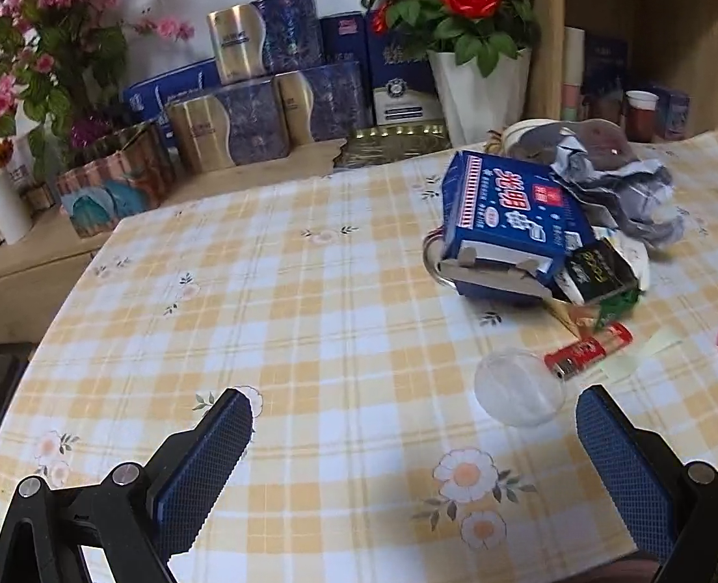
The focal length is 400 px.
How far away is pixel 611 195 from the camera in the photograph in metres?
0.298

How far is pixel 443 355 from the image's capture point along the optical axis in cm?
29.7

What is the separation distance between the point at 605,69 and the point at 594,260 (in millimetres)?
788

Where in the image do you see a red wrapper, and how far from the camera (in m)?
(588,349), 0.258 m

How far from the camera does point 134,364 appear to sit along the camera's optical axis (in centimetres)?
33.7

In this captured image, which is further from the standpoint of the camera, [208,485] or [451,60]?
[451,60]

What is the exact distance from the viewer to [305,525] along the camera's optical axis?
213mm

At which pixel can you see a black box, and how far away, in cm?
(598, 264), 26.0 cm

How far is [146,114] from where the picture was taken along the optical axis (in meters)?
0.778

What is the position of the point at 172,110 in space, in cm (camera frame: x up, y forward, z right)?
(36.6, 71.0, -40.1)

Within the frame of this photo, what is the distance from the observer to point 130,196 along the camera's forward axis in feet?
2.074

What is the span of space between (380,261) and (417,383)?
153 mm

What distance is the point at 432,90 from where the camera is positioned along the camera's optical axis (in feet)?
2.535

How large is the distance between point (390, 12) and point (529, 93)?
287mm

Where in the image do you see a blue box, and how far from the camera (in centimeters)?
(510, 220), 25.2 centimeters

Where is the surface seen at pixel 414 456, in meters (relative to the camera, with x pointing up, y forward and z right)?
(-0.106, 0.239, 0.033)

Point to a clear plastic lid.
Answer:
[516,385]

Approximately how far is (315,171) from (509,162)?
408 millimetres

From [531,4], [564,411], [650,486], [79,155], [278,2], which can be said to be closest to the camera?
[650,486]

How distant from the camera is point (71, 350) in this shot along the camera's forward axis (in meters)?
0.366

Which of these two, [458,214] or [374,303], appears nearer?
[458,214]

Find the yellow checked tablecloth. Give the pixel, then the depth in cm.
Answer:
(296, 311), 36.2 cm
